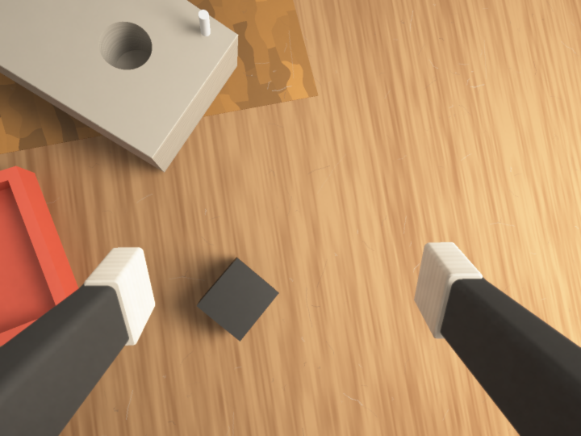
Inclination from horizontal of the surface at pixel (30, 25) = 0°
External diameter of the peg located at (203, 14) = 0.007 metres
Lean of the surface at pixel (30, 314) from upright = 90°
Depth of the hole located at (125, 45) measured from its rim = 0.038 metres
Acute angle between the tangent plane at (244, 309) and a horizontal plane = 0°
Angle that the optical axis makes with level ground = 79°
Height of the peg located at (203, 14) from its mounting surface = 0.021 metres
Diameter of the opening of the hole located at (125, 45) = 0.038 metres
